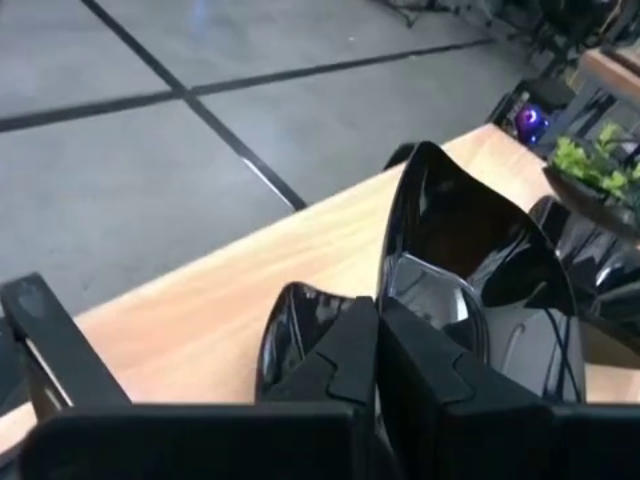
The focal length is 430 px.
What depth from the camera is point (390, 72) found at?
2902 mm

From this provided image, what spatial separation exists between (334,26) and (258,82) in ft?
4.020

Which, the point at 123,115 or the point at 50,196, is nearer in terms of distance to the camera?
the point at 50,196

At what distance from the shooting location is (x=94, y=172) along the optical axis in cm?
150.8

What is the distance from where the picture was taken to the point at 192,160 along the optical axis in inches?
67.45

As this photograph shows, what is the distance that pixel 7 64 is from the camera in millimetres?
1738

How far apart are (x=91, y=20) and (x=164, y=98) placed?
0.672m

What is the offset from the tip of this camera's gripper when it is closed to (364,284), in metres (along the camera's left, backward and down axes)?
(-0.008, -0.109, 0.002)

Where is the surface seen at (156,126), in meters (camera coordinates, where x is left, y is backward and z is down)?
(0.661, -1.779, -0.462)

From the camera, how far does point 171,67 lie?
210.6cm

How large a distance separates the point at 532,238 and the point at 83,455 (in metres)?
0.148

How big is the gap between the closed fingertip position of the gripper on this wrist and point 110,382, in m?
0.075

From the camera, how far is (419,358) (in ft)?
0.235

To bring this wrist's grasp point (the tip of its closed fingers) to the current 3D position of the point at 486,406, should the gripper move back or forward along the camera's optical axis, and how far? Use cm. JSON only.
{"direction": "back", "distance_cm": 5.2}

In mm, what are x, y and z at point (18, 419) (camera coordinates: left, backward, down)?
(175, -254, 104)

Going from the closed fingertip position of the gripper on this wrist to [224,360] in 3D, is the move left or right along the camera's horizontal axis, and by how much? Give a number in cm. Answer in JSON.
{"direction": "left", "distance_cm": 5.1}

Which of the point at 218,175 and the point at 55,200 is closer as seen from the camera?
the point at 55,200

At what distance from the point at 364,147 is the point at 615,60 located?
3.614ft

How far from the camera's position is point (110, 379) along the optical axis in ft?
0.395

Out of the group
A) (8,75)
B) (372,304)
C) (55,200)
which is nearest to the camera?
(372,304)

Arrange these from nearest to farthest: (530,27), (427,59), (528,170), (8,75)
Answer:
(528,170) < (8,75) < (427,59) < (530,27)

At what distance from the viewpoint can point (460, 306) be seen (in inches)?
5.41

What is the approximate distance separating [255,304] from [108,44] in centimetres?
231.4

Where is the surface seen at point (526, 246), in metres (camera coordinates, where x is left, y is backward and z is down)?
(-0.072, -0.148, 0.002)

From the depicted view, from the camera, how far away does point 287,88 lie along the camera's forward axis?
232.6 cm

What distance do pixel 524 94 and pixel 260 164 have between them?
154.0 centimetres

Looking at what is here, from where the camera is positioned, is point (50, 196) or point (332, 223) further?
point (50, 196)
